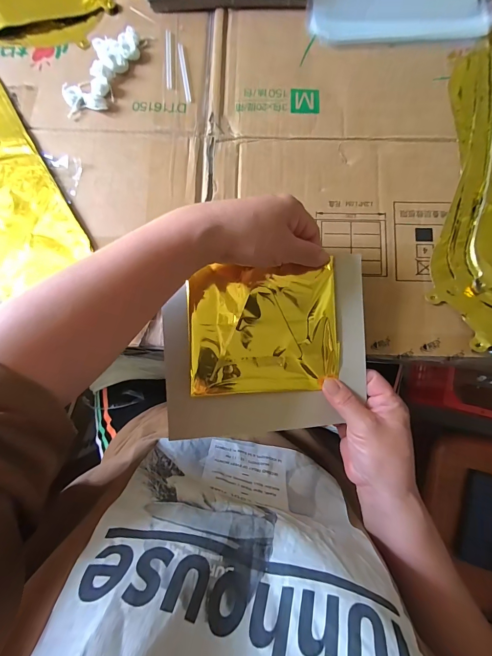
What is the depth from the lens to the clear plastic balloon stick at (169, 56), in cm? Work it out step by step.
Edges: (168, 30), (169, 89)
Real span parallel to the image plane ≈ 7.2 cm
Span in the image = √((169 - 168)² + (89 - 30)²) = 59 px
Focal length ≈ 310 px
Distance = focal length × real span / span in the image = 310 × 7.2 / 59 = 37.8 cm
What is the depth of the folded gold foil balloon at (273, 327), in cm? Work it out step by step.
Edges: (189, 329), (337, 329)
Real span parallel to the image plane ≈ 14.3 cm
Span in the image = 337 - 189 = 148 px
Distance = focal length × real span / span in the image = 310 × 14.3 / 148 = 30.0 cm
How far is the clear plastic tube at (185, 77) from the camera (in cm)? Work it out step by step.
Edges: (179, 42), (189, 103)
Real span parallel to the image plane ≈ 7.4 cm
Span in the image = √((189 - 179)² + (103 - 42)²) = 62 px
Distance = focal length × real span / span in the image = 310 × 7.4 / 62 = 37.0 cm
